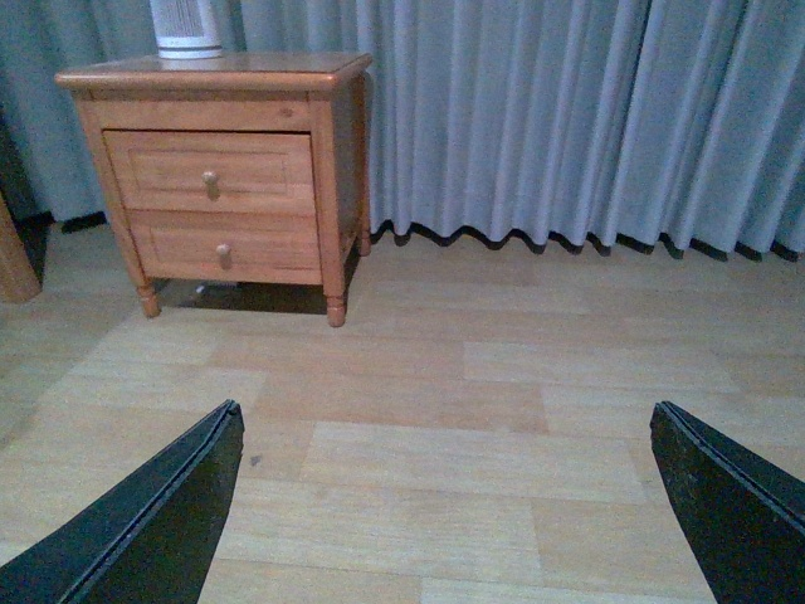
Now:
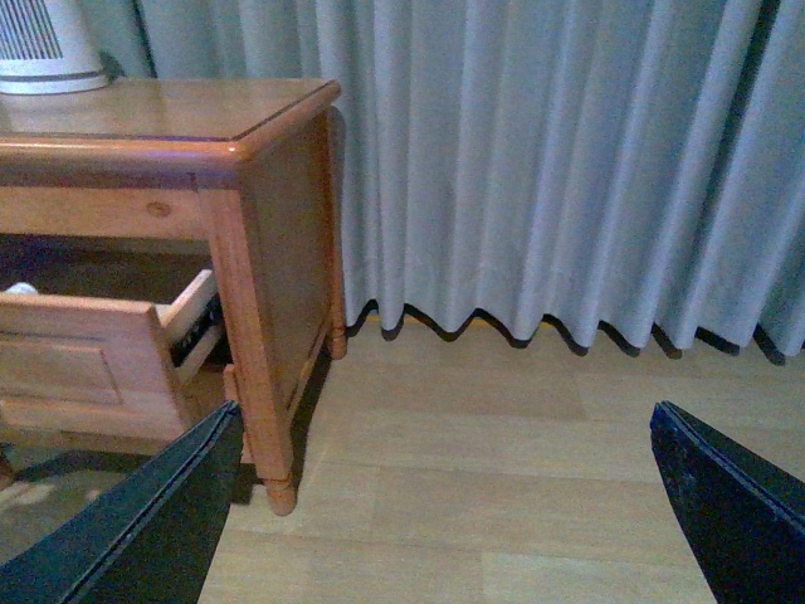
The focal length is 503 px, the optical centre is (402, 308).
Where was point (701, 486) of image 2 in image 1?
on the gripper
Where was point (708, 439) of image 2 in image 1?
on the gripper
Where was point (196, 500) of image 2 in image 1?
on the gripper
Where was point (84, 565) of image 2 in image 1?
on the gripper
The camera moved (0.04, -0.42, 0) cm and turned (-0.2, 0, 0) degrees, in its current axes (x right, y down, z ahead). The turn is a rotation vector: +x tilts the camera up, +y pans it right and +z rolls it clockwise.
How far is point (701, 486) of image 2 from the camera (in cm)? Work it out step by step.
Match in image 1: it moves with the camera, so can't triangulate
Depth by eye ≈ 8.5 cm
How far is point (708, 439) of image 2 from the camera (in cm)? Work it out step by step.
Match in image 1: it moves with the camera, so can't triangulate
Depth by eye ≈ 8.6 cm
